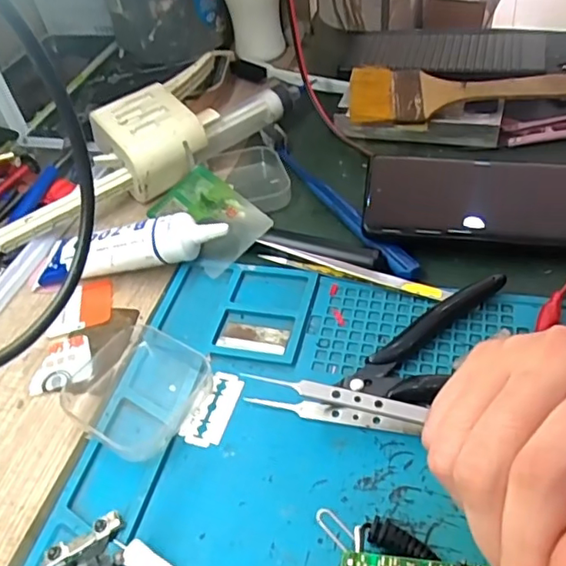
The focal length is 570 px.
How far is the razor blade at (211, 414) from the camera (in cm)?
29.3
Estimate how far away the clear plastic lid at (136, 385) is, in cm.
30.3
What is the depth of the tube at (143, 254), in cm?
36.4
